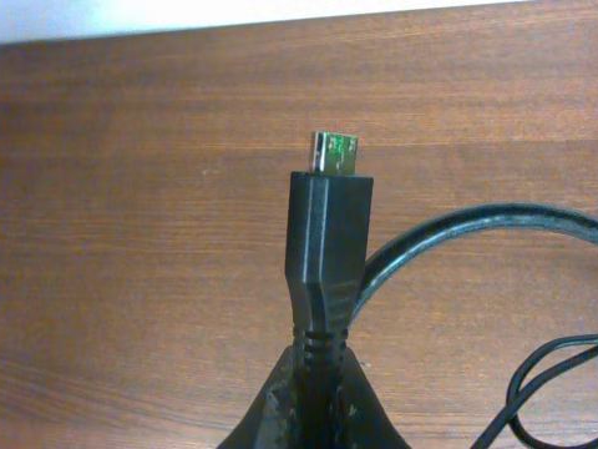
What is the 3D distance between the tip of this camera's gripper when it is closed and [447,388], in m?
0.290

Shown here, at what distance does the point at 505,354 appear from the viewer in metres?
0.330

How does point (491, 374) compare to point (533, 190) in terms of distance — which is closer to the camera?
point (491, 374)

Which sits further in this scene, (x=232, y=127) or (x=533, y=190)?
(x=232, y=127)

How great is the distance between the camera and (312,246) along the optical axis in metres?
0.073

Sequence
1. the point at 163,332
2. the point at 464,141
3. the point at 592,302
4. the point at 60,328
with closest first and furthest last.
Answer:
the point at 592,302
the point at 464,141
the point at 163,332
the point at 60,328

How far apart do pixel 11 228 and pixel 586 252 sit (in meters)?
0.585

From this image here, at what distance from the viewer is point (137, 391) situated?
1.306 feet

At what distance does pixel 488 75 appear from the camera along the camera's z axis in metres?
0.382

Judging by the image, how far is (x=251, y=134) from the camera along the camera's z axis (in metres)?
0.426

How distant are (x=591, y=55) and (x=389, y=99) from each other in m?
0.194

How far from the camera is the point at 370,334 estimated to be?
35.9 centimetres

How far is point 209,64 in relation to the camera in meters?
0.456

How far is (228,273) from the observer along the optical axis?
0.401 metres

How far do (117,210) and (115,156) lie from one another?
0.204 ft

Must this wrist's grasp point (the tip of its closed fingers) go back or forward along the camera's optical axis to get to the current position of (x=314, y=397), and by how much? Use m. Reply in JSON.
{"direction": "back", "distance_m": 0.021}

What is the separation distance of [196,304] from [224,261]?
1.99 inches

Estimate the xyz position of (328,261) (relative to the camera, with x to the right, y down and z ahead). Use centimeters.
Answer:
(0.5, 0.7, 7.3)

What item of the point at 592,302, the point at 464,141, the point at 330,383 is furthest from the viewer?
the point at 464,141

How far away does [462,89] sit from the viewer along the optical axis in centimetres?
38.5

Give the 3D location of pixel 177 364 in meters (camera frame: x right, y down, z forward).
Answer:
(-0.116, 0.134, 0.394)

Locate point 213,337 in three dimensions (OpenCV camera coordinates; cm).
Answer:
(-8.1, 10.8, 39.1)

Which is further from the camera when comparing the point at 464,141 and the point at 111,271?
the point at 111,271

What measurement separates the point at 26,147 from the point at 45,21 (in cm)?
14.7

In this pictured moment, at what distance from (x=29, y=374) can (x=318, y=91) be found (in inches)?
16.32

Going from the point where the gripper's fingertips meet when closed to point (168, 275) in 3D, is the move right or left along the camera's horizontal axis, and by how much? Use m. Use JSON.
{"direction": "left", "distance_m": 0.135}

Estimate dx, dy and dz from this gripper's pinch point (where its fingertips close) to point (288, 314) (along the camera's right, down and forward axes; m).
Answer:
(-0.015, 0.050, 0.285)
